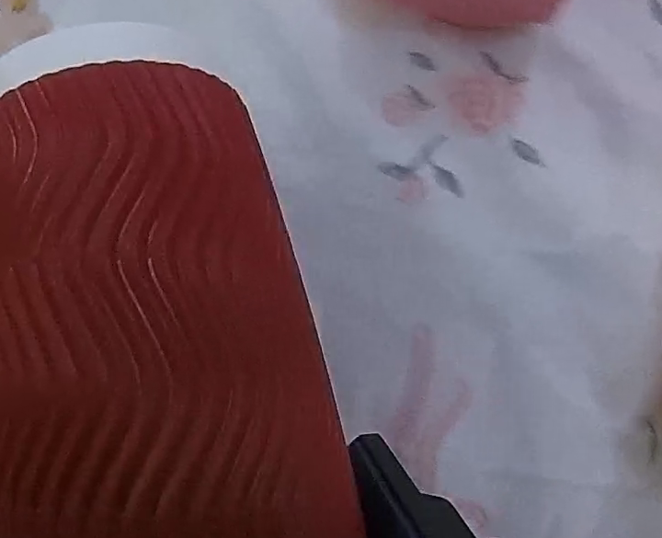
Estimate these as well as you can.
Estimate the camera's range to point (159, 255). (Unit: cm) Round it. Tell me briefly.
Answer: Looks like 8 centimetres.
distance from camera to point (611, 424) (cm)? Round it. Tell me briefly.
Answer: Estimated at 14 centimetres.
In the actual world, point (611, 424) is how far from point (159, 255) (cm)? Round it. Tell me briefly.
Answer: Roughly 13 centimetres.
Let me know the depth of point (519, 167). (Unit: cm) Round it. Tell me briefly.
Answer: About 14 centimetres from the camera.
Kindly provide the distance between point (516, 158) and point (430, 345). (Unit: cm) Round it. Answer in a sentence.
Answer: My estimate is 5 centimetres.
